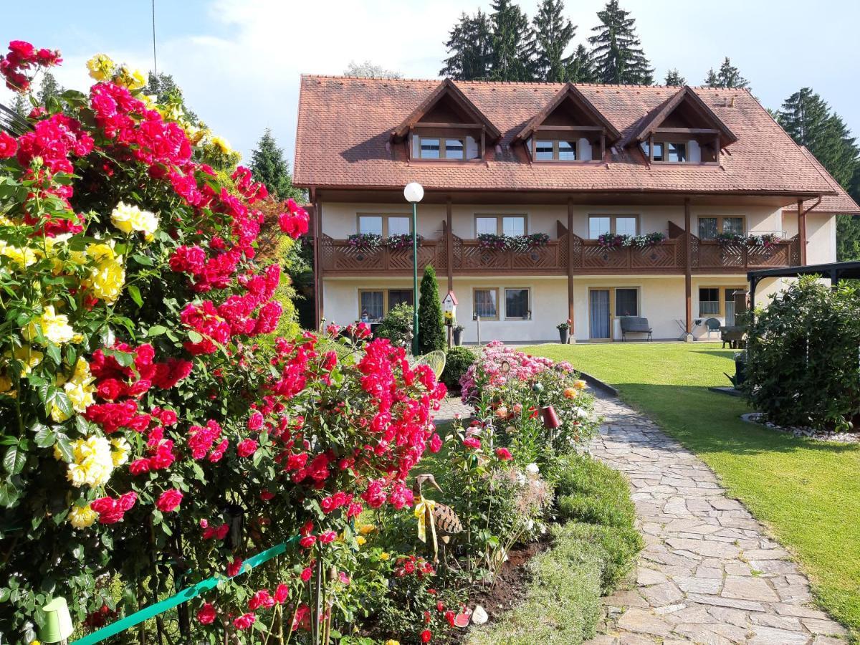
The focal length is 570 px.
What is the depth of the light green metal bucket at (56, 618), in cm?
138.9
